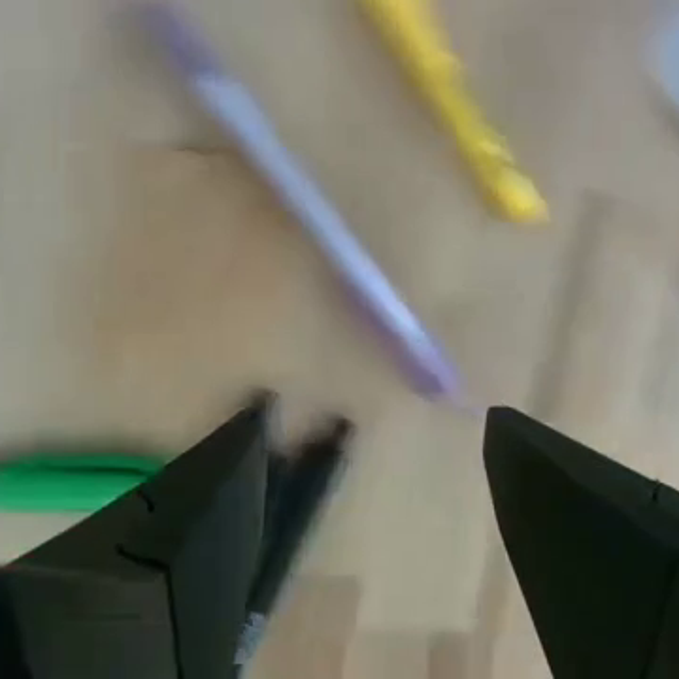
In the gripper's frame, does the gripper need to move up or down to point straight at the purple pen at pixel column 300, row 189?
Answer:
up
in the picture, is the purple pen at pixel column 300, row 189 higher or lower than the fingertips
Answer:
higher
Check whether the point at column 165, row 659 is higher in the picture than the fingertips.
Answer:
no
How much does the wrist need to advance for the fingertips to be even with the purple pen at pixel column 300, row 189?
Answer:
84 millimeters
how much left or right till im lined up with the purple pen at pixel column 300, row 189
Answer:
left by 21 millimeters
